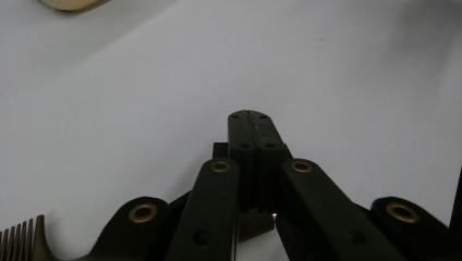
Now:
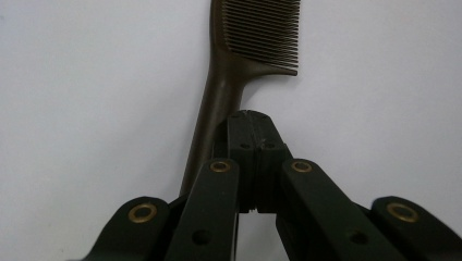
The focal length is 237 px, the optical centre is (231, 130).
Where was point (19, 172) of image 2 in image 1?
out of view
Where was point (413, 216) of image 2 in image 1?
on the gripper
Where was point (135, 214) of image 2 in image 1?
on the gripper
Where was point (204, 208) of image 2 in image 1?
on the gripper
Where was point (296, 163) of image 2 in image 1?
on the gripper
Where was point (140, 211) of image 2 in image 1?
on the gripper
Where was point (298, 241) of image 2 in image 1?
on the gripper
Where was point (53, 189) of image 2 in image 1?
out of view
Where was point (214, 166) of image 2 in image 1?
on the gripper
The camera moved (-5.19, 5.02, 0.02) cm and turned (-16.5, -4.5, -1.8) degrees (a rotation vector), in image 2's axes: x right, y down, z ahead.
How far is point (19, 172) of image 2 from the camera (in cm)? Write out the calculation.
Same point in image 1: out of view, so can't triangulate
Depth by eye ~ 11.7 cm
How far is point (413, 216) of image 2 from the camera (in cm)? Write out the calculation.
Same point in image 1: it moves with the camera, so can't triangulate
Depth by eye ~ 5.4 cm
